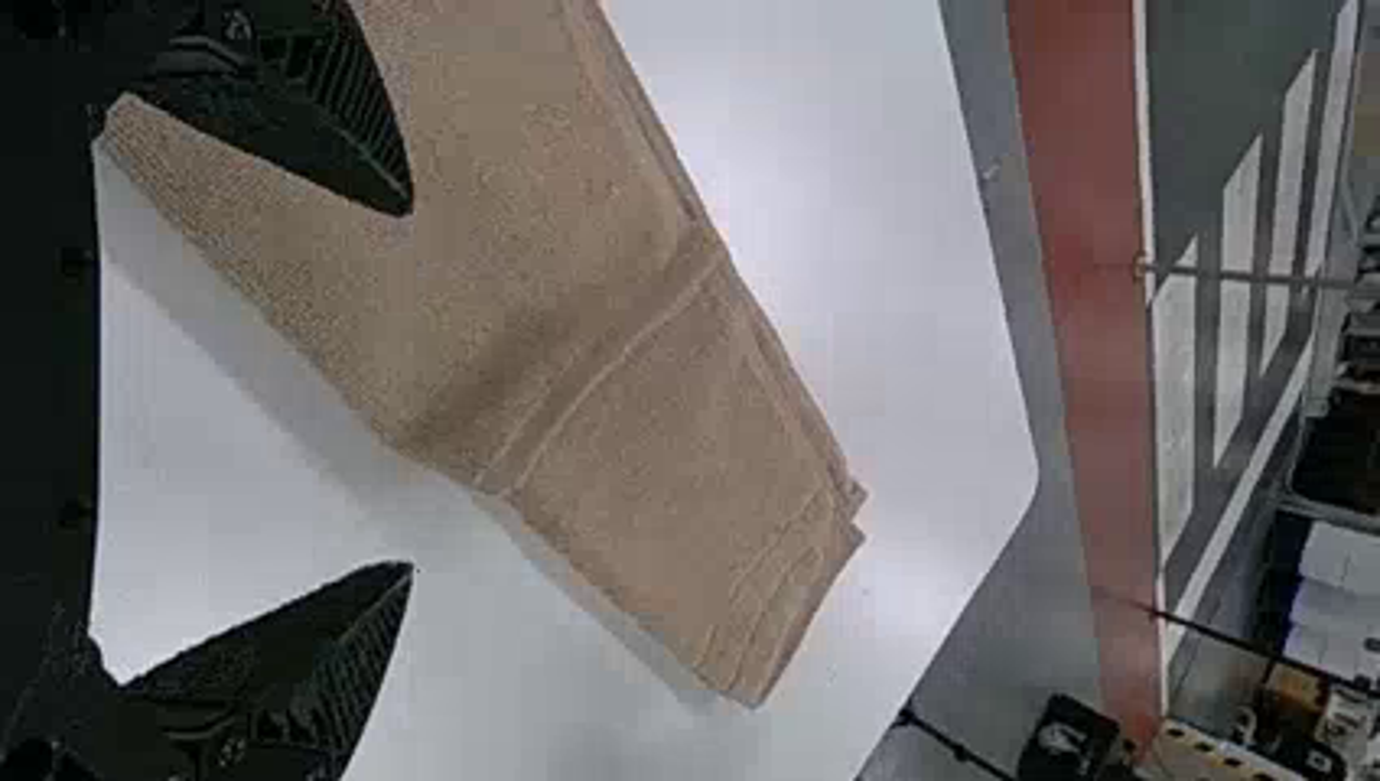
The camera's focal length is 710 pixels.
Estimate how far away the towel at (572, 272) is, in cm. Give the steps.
Physical size ≈ 17.8 cm
Edge pixels: (394, 447), (677, 169)
Size in pixels = √((677 − 394)² + (447 − 169)²) = 397 px
Depth = focal length × physical size ÷ size in pixels = 710 × 17.8 ÷ 397 = 31.8 cm
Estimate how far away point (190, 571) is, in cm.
24.9
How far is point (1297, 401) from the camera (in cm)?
620.4
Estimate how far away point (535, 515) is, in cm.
32.5
